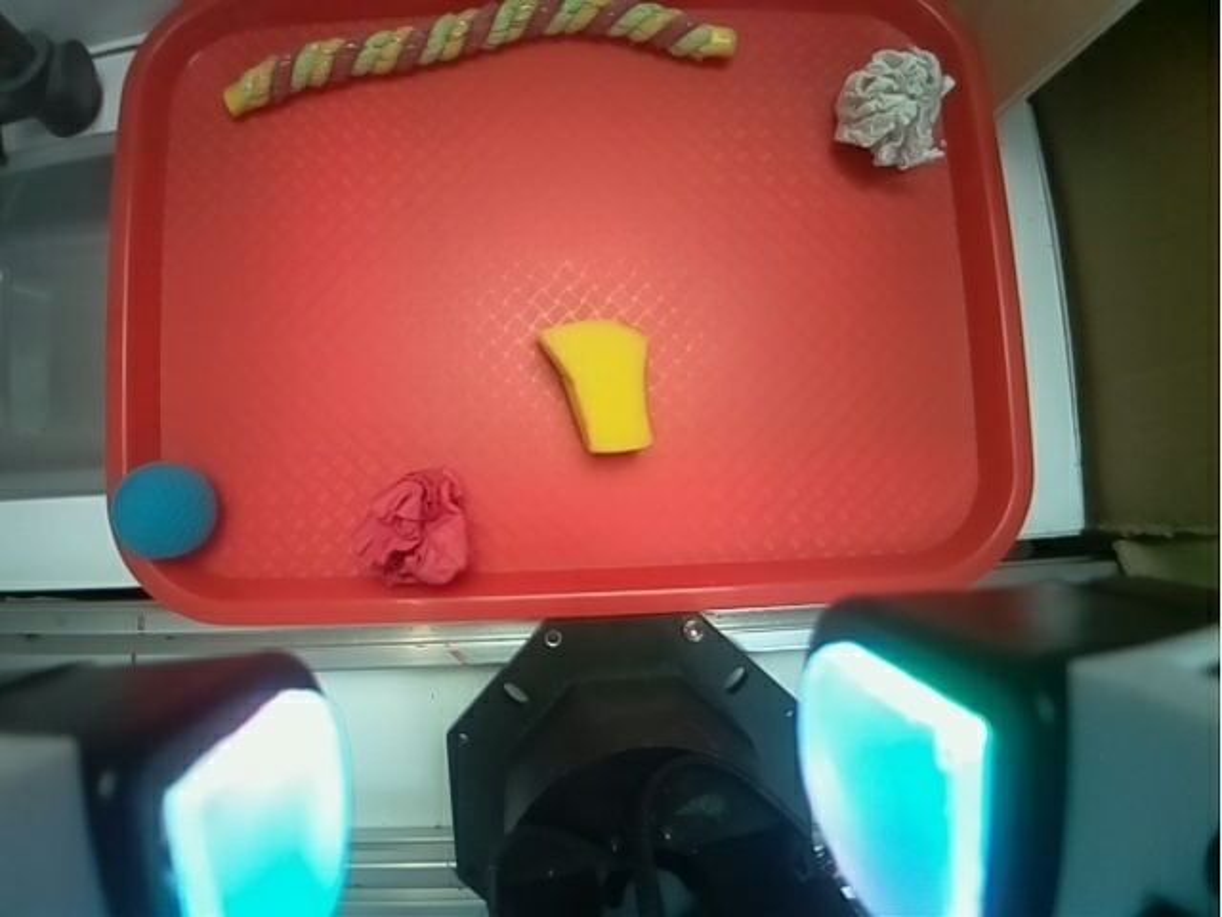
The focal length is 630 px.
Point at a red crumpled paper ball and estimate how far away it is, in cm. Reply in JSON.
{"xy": [411, 528], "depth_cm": 26.2}
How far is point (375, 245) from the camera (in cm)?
28.7
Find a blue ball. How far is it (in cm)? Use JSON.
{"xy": [161, 509], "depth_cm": 25.2}
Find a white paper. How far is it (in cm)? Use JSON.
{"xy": [896, 107], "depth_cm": 25.5}
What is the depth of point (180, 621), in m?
0.282
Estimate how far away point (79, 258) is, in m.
0.287
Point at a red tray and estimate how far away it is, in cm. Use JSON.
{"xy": [172, 287], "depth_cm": 28.4}
